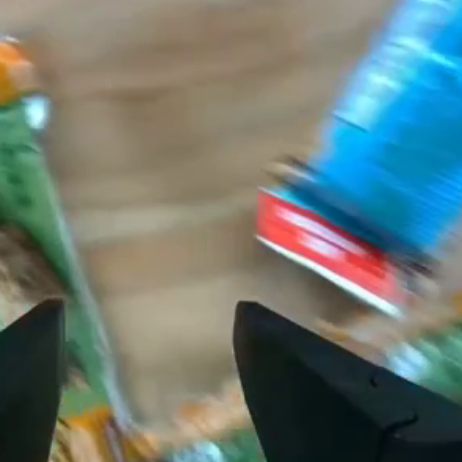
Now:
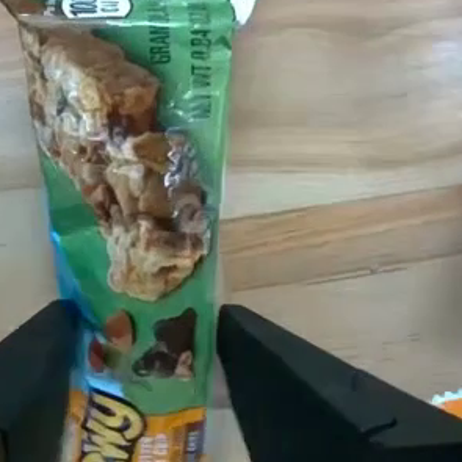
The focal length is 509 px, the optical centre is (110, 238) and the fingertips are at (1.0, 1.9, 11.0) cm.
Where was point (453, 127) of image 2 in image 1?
[231, 168]
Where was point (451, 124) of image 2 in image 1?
[229, 166]
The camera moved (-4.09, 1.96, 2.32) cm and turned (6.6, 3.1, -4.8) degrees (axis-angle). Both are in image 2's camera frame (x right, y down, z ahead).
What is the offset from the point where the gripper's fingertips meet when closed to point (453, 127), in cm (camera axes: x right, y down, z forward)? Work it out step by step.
Match in image 1: (231, 168)
Lens distortion: small
With the camera's turn undone = (231, 168) rotated by (-6.6, -3.1, 4.8) degrees = (204, 236)
Parallax in x = 204 - 453 = -249 px
Pixels from centre = 204 - 110 = 94 px
Depth = (focal length · move right - pixels from centre · move ahead) / parallax = (509 · (-4.09) - 94 · 2.32) / (-249) = (-2081.81 - 218.08) / (-249) = -2299.89 / (-249) = 9.2 cm
Right of the camera = (x - centre x) · depth / focal length = (453 - 110) · 9.2 / 509 = 6.2 cm
Down from the camera = (y - centre y) · depth / focal length = (127 - 238) · 9.2 / 509 = -2.0 cm
From the fingertips = (right, down, depth) - fingertips = (6.2, -2.0, 9.2) - (1.0, 1.9, 11.0) = (5.2, -3.9, -1.8) cm
Between the fingers? no
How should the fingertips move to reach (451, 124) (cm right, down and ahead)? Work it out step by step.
Match in image 1: (229, 166)
Lens distortion: small
With the camera's turn undone = (229, 166) rotated by (-6.6, -3.1, 4.8) degrees = (202, 234)
Parallax in x = 202 - 451 = -249 px
Pixels from centre = 202 - 110 = 92 px
Depth = (focal length · move right - pixels from centre · move ahead) / parallax = (509 · (-4.09) - 92 · 2.32) / (-249) = (-2081.81 - 213.44) / (-249) = -2295.25 / (-249) = 9.2 cm
Right of the camera = (x - centre x) · depth / focal length = (451 - 110) · 9.2 / 509 = 6.2 cm
Down from the camera = (y - centre y) · depth / focal length = (124 - 238) · 9.2 / 509 = -2.1 cm
From the fingertips = (right, down, depth) - fingertips = (6.2, -2.1, 9.2) - (1.0, 1.9, 11.0) = (5.2, -4.0, -1.8) cm
Between the fingers? no
